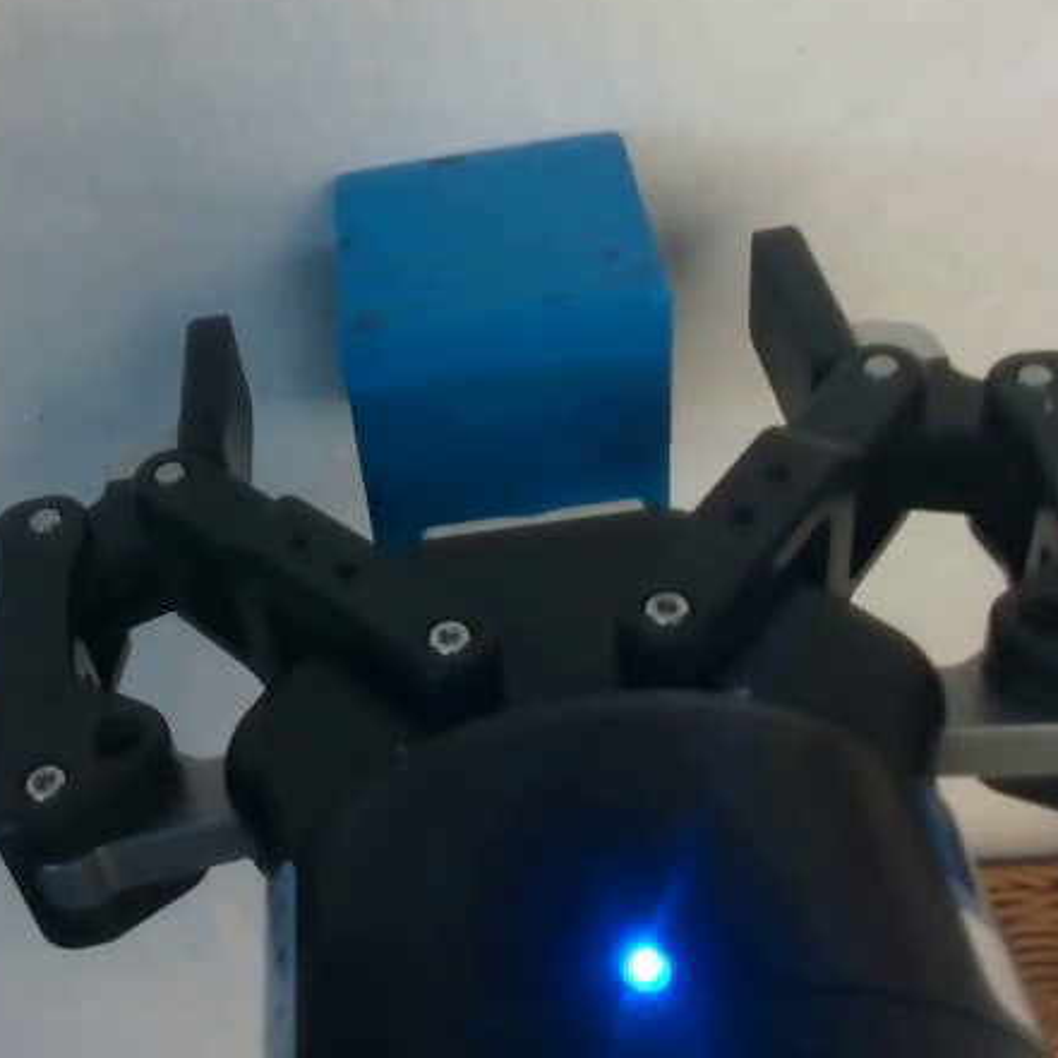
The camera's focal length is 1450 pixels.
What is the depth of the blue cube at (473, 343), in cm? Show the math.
Actual size ≈ 4.9 cm
Opposite edges: (344, 365), (671, 311)
Size in pixels = √((671 − 344)² + (365 − 311)²) = 331 px
Distance = focal length × actual size ÷ size in pixels = 1450 × 4.9 ÷ 331 = 21.5 cm
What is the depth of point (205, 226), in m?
0.262
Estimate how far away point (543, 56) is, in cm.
24.1
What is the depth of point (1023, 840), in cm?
38.0
